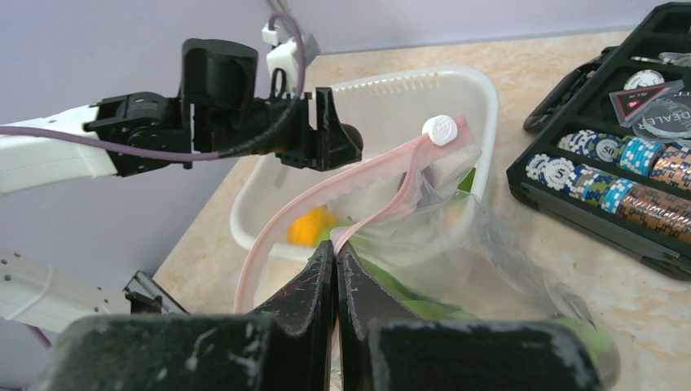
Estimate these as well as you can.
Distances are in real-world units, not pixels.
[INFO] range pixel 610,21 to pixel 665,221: 40.9 cm
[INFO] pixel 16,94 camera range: 59.3 cm
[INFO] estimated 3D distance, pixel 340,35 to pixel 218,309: 70.8 cm
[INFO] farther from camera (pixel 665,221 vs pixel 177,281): pixel 177,281
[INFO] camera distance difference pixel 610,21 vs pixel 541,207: 13.3 cm
